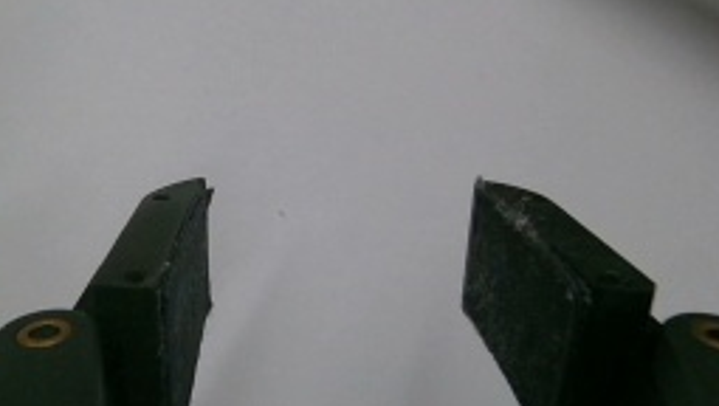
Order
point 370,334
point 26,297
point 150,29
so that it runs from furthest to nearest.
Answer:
point 150,29 > point 370,334 > point 26,297

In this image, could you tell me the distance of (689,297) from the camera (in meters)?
0.243

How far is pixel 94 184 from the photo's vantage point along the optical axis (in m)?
0.173

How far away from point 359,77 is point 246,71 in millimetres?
44

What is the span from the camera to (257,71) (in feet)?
0.713

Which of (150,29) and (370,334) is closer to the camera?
(370,334)

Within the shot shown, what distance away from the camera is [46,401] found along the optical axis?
0.056m

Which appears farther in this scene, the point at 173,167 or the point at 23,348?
the point at 173,167

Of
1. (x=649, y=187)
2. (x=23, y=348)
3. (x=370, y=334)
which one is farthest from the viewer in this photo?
(x=649, y=187)

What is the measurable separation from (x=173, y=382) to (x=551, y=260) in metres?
0.051

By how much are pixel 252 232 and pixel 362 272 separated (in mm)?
37

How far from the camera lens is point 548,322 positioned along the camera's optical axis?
0.272 feet

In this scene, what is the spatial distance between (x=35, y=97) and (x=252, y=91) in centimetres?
7.1

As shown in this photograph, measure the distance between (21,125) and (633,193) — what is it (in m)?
0.227

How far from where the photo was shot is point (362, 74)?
0.235 meters

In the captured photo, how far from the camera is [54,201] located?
0.166 m

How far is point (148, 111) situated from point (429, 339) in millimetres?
115

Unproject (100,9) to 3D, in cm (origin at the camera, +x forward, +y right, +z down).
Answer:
(20.5, -9.0, -6.7)

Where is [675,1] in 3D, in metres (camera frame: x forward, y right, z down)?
(0.340, 0.160, -0.103)

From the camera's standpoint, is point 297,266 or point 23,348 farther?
point 297,266

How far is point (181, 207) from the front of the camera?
9.3 cm

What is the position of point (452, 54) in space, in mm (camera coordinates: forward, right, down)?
(259, 37, -61)

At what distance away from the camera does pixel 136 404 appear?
0.074 m
